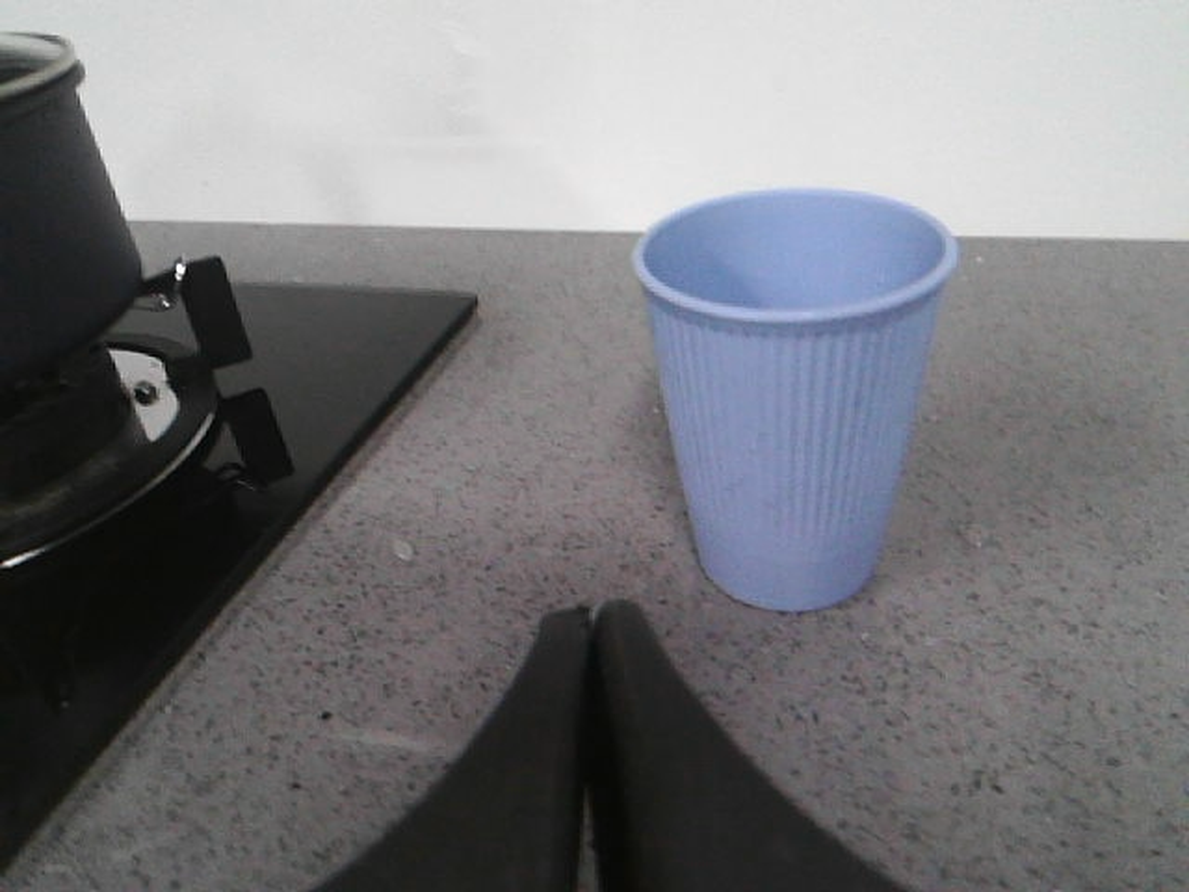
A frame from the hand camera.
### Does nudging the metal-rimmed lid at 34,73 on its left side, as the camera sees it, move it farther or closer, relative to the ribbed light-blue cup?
Closer

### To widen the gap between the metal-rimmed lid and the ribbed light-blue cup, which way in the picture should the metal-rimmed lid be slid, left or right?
Left

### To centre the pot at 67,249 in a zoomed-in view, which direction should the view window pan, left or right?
Left

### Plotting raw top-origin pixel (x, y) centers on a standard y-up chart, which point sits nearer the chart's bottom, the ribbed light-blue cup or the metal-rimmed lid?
The metal-rimmed lid

